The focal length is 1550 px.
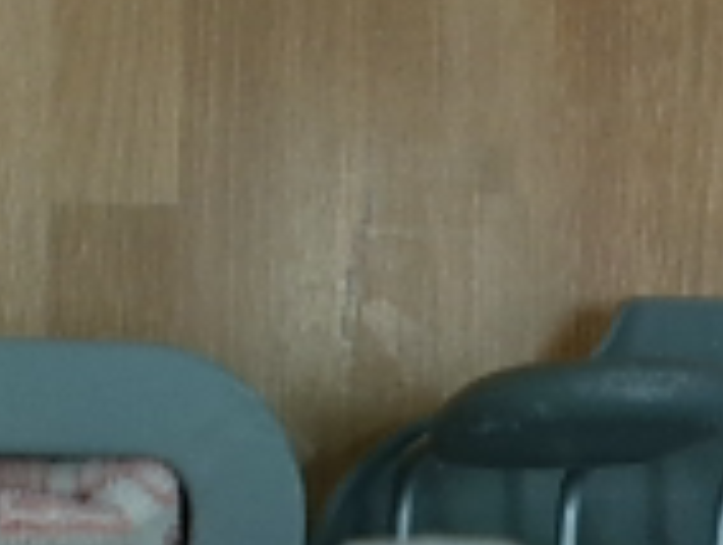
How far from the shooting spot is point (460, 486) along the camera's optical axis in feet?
1.023

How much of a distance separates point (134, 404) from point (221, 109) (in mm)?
136

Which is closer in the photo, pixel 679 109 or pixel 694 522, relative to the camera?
pixel 694 522

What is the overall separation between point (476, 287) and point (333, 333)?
0.108ft

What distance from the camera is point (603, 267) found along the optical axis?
0.345m

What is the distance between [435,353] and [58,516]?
14.6 centimetres

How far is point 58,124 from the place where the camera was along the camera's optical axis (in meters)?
0.331

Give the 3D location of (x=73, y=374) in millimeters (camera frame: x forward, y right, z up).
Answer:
(211, -39, -14)

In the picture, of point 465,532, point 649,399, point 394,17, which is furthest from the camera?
point 394,17

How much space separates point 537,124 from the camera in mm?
345

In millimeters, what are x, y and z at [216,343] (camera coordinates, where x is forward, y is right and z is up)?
(332, -31, -15)

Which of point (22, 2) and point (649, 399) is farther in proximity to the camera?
point (22, 2)

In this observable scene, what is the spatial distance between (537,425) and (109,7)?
168mm

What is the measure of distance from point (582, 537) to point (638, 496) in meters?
0.014

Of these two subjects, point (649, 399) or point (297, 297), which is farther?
point (297, 297)

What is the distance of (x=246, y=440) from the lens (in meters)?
0.213

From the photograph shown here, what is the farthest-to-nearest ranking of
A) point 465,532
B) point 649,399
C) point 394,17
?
point 394,17
point 465,532
point 649,399

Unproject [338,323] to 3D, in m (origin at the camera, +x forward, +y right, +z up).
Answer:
(0.336, -0.005, -0.011)

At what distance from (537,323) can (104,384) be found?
0.150 m

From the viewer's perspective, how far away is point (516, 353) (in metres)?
0.341

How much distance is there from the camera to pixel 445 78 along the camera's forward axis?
1.127ft

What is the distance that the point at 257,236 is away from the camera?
33.5 centimetres

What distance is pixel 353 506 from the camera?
12.32 inches
